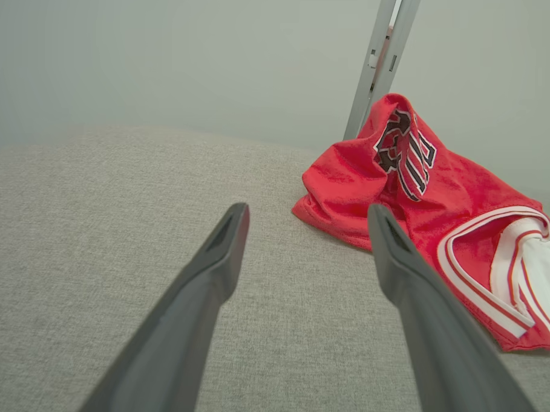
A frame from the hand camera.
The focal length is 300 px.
Operator: Tell me which of the spot at pixel x=291, y=331 and the garment near x=444, y=218 sits nearer to the lens.
Robot: spot at pixel x=291, y=331
Operator: Nearer to camera: the spot at pixel x=5, y=373, or the spot at pixel x=472, y=275?
Robot: spot at pixel x=5, y=373
Operator: Could you estimate how far the spot at pixel x=451, y=98 is from the camera (mm)? Just the number.
Robot: 680
Operator: If I'm looking through this camera, how far away is the spot at pixel x=29, y=113 (mm)? Just the number.
Robot: 766
Operator: The spot at pixel x=478, y=176 or the spot at pixel x=273, y=22, farther from camera?
Robot: spot at pixel x=273, y=22
Operator: How far is the garment near x=444, y=218 from the spot at pixel x=29, y=113 (mm)? Just the number.
Robot: 957
